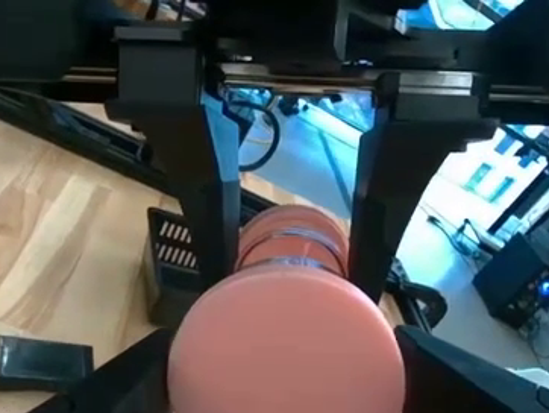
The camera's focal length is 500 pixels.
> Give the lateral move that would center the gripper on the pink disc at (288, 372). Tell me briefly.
Around 3 mm to the left.
